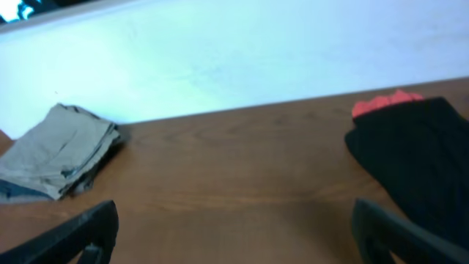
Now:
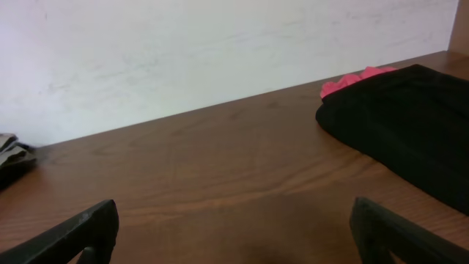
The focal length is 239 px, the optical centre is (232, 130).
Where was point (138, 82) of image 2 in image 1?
[201, 84]
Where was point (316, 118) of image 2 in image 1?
[345, 139]
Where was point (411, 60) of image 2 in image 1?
[443, 83]
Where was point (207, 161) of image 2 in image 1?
[259, 163]
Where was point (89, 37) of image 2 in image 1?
[166, 49]
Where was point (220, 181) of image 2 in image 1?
[269, 183]
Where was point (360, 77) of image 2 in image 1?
[390, 101]
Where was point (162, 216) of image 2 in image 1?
[231, 204]
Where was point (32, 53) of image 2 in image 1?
[121, 58]
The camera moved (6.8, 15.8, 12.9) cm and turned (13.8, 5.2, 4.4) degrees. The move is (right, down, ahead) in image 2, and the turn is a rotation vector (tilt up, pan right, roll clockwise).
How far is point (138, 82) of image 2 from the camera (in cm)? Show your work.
Match in image 1: (201, 84)
Lens distortion: small
With the camera's turn undone = (201, 84) rotated by (-13.8, -5.2, -4.4) degrees = (178, 145)
Disparity in y = 145 - 82 = 63 px
Pixels from centre = 145 - 130 = 15 px
Depth = (focal length * move down - pixels from centre * move ahead) / disparity = (239 * 15.8 - 15 * 12.9) / 63 = (3776.2 - 193.5) / 63 = 3582.7 / 63 = 56.9 cm
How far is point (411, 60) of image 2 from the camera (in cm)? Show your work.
Match in image 1: (443, 83)
Lens distortion: small
With the camera's turn undone = (443, 83) rotated by (-13.8, -5.2, -4.4) degrees = (401, 129)
Disparity in y = 129 - 60 = 69 px
Pixels from centre = 129 - 130 = -1 px
Depth = (focal length * move down - pixels from centre * move ahead) / disparity = (239 * 15.8 - (-1) * 12.9) / 69 = (3776.2 - (-12.9)) / 69 = 3789.1 / 69 = 54.9 cm
